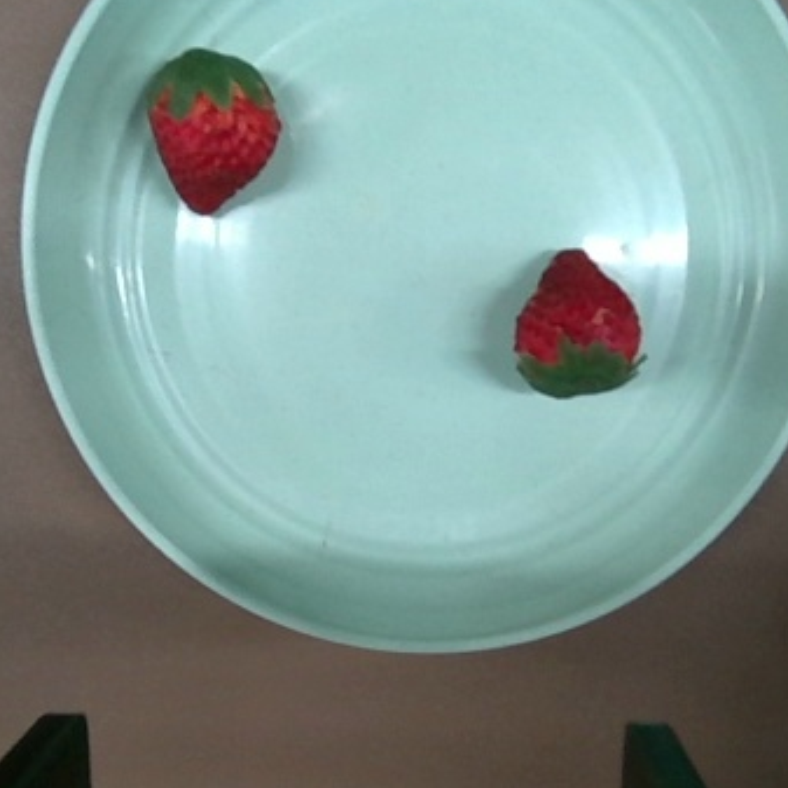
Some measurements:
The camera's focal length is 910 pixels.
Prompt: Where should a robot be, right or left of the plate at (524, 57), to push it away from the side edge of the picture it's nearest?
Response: Right

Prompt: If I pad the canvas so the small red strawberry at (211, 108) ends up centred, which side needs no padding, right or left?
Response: Right

